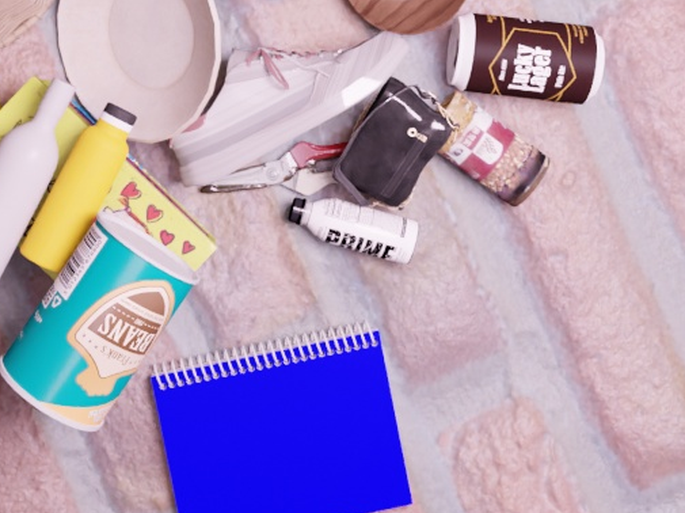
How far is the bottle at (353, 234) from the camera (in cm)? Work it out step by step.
Edge pixels: (289, 208), (415, 244)
Real span ≈ 11.9 cm
Span in pixels = sqrt((415 - 289)^2 + (244 - 208)^2) = 131 px
Focal length ≈ 1240 px
Depth = focal length * real span / span in pixels = 1240 * 11.9 / 131 = 112.6 cm
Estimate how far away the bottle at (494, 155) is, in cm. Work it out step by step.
Edge pixels: (442, 105), (542, 179)
Real span ≈ 11.2 cm
Span in pixels = sqrt((542 - 442)^2 + (179 - 105)^2) = 124 px
Depth = focal length * real span / span in pixels = 1240 * 11.2 / 124 = 112.0 cm
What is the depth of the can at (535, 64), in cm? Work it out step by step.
Edge pixels: (448, 49), (604, 67)
Real span ≈ 14.1 cm
Span in pixels = sqrt((604 - 448)^2 + (67 - 49)^2) = 157 px
Depth = focal length * real span / span in pixels = 1240 * 14.1 / 157 = 111.4 cm
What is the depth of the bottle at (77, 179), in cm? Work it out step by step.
Edge pixels: (126, 110), (37, 266)
Real span ≈ 15.0 cm
Span in pixels = sqrt((126 - 37)^2 + (266 - 110)^2) = 180 px
Depth = focal length * real span / span in pixels = 1240 * 15.0 / 180 = 103.3 cm
